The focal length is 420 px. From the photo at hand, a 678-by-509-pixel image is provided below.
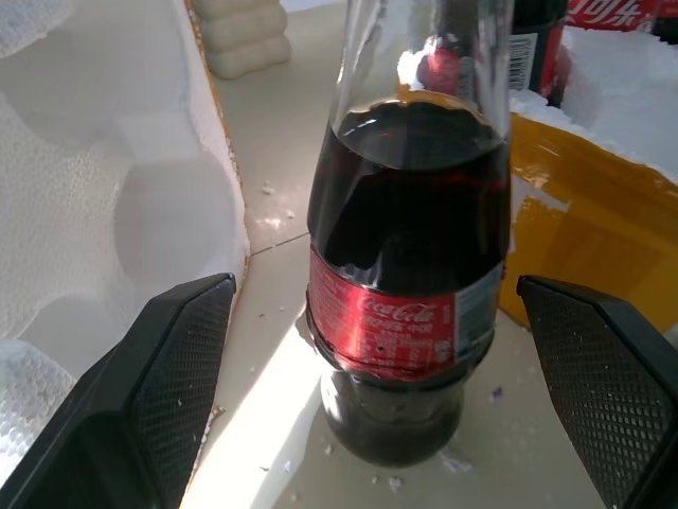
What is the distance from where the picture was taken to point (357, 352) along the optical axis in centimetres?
10.8

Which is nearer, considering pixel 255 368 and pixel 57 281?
pixel 57 281

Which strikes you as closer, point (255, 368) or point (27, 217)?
point (27, 217)

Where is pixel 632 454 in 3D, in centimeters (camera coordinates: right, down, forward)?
(4.5, 3.1, 6.4)

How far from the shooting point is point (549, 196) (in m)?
0.145

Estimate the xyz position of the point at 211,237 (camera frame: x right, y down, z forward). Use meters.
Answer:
(-0.063, -0.009, 0.205)

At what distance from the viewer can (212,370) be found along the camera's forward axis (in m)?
0.085

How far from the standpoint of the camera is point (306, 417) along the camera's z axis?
17.8cm

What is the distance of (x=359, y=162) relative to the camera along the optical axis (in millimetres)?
88

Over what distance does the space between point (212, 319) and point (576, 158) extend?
0.121 metres

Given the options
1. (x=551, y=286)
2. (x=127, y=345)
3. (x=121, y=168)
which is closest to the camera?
(x=127, y=345)

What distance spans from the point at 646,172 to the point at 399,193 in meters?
0.083

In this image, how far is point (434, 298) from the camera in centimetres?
9.3

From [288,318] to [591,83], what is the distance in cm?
18.0

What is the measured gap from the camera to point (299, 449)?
169mm

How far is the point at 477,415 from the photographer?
0.568 feet

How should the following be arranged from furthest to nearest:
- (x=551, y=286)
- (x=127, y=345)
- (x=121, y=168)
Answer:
1. (x=121, y=168)
2. (x=551, y=286)
3. (x=127, y=345)

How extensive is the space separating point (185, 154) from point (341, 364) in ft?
0.397

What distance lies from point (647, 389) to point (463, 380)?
0.189 ft

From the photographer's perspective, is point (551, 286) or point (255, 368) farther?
point (255, 368)

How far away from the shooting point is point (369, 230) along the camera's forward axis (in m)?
0.090

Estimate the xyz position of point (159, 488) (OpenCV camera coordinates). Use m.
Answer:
(-0.028, 0.036, 0.064)

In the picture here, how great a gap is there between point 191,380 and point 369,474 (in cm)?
11.4
